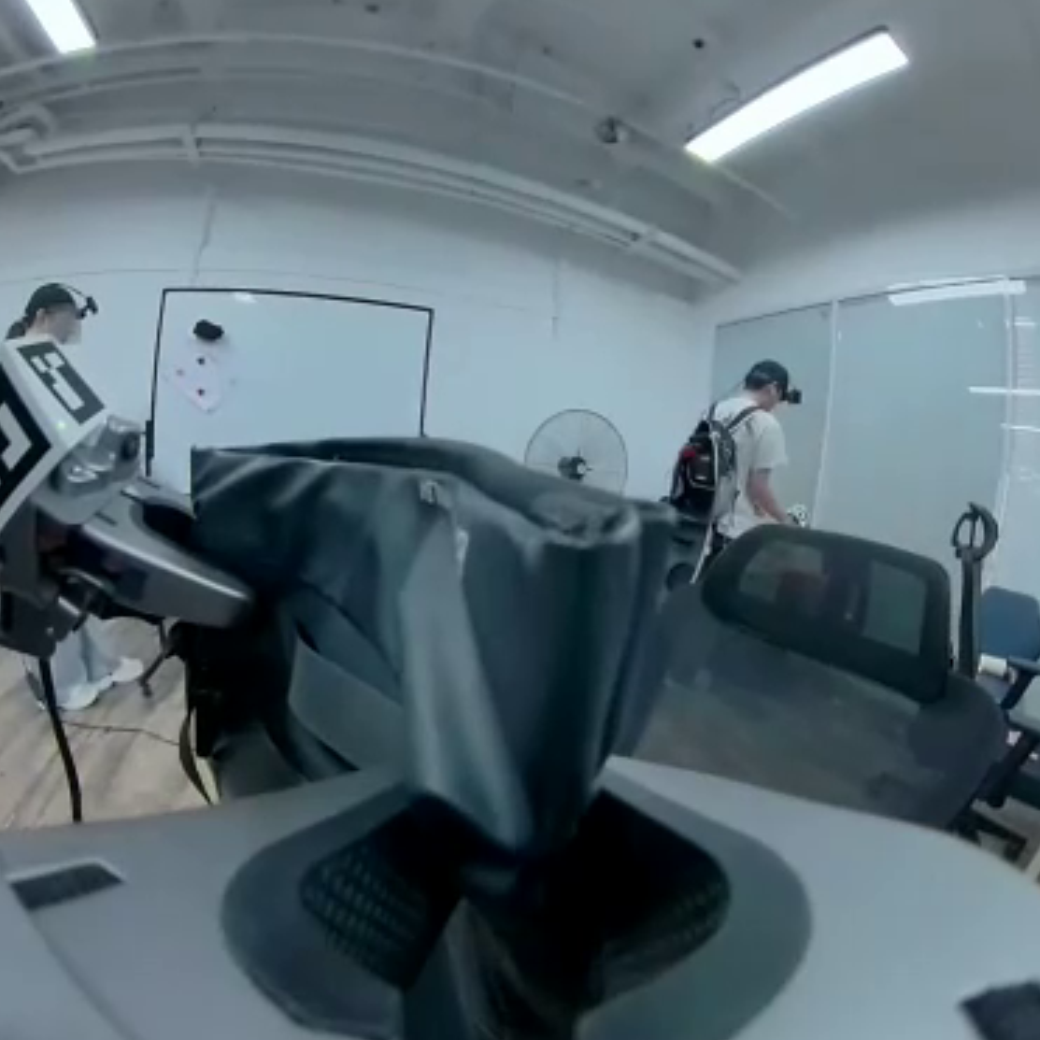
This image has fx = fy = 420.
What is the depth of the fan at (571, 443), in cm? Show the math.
Real size ≈ 70.4 cm
Endpoints: (536, 434), (625, 457)
Size in the image = √((625 - 536)² + (457 - 434)²) = 92 px
Distance = focal length · real size / size in the image = 420 · 70.4 / 92 = 321.4 cm
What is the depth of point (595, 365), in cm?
326.1
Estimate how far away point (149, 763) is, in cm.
110.7
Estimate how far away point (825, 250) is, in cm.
229.0
